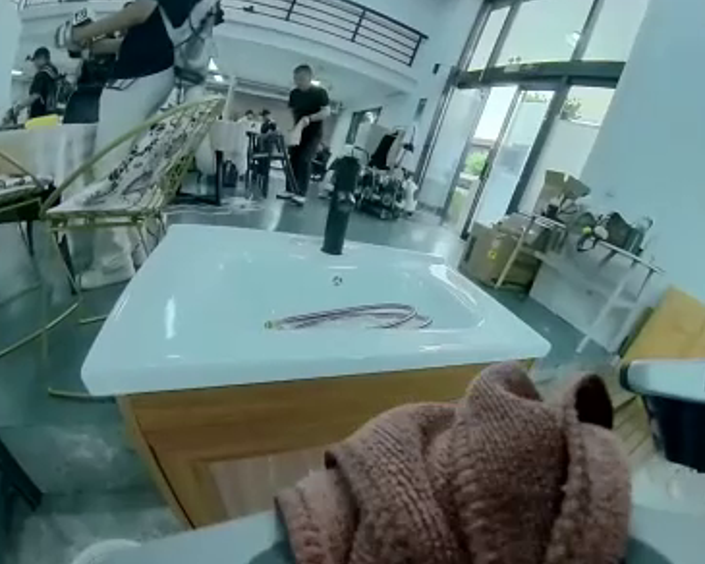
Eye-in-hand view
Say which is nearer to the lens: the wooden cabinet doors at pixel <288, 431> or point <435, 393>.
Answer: wooden cabinet doors at pixel <288, 431>
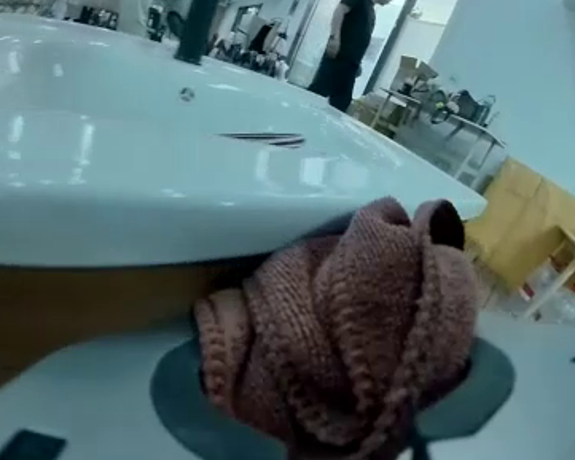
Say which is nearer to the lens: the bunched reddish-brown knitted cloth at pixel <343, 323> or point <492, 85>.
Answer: bunched reddish-brown knitted cloth at pixel <343, 323>
